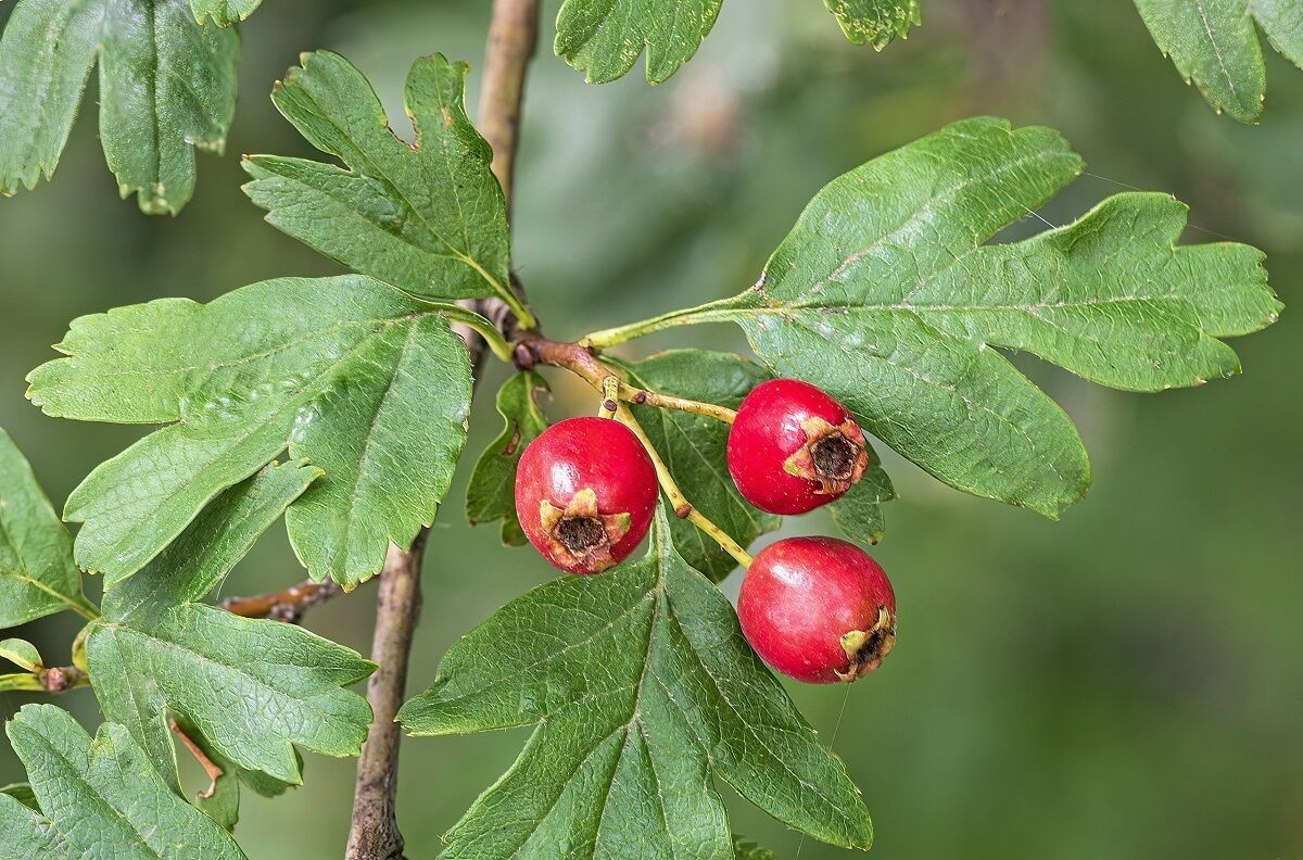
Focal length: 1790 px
How far back from the lens is the berry stem near (625, 417)? Use centimetres. No need to be exact. Number only.

12

Need depth of the spot at (1067, 325) from the camera. Use centimetres. No need to be exact. Number only.

12

What is the distance between the camera and the cluster of red berry near (774, 476)? Use centimetres. No need to be exact. Number only.

11

